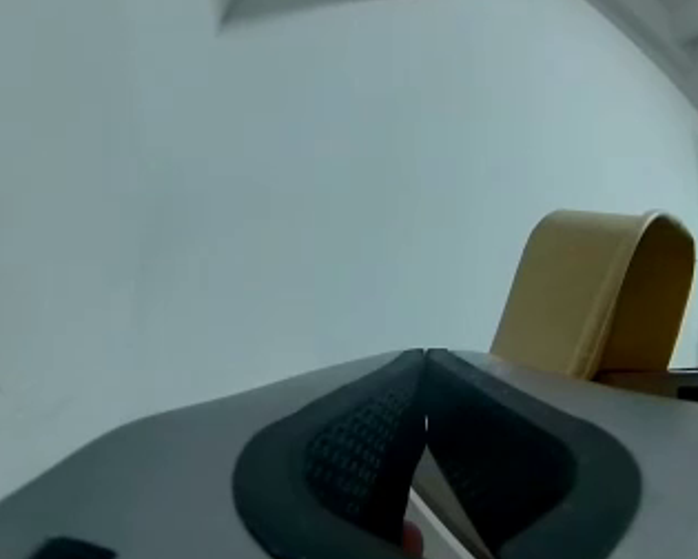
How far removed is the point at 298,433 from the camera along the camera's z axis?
72mm

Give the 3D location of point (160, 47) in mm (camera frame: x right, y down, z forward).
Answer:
(-371, -394, 500)

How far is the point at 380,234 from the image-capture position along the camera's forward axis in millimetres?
803

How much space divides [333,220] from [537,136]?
2.466ft

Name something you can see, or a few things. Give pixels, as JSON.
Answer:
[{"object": "container", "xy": [599, 289]}]

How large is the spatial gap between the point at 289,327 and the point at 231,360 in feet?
0.47

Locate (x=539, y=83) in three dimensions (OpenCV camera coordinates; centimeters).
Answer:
(66.5, -67.8, 91.1)

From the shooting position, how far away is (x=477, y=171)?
0.86 meters

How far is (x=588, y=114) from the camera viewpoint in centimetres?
99.7

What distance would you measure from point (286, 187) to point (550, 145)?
0.89 m

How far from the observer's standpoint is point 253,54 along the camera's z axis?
2.229 ft

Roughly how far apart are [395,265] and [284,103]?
0.47m

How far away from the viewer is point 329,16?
71.0cm

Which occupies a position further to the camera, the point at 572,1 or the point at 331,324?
the point at 572,1

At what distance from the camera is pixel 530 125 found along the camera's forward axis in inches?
35.79

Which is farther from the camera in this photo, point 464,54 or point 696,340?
point 696,340

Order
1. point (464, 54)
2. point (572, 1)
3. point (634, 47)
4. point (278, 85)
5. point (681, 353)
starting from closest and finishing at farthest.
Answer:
point (278, 85), point (464, 54), point (572, 1), point (634, 47), point (681, 353)

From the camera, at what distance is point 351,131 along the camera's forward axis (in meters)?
0.76
